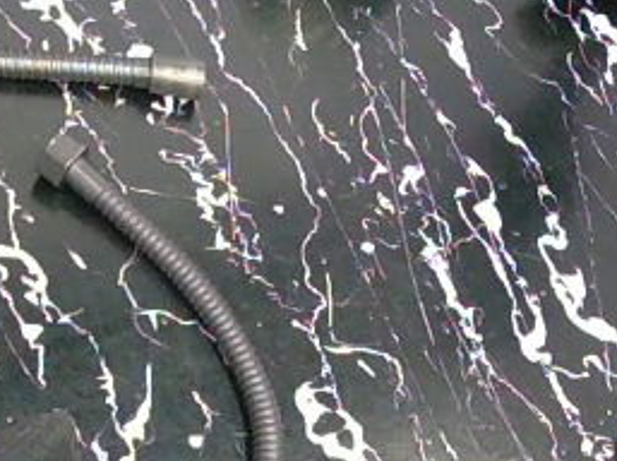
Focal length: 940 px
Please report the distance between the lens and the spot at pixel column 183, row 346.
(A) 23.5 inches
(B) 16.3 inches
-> (B) 16.3 inches
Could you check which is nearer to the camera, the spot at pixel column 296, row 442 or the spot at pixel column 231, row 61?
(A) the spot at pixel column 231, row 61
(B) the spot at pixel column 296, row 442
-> (B) the spot at pixel column 296, row 442
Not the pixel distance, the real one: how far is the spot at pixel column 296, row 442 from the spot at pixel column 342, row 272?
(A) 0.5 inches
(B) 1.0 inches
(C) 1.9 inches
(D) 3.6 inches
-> (D) 3.6 inches
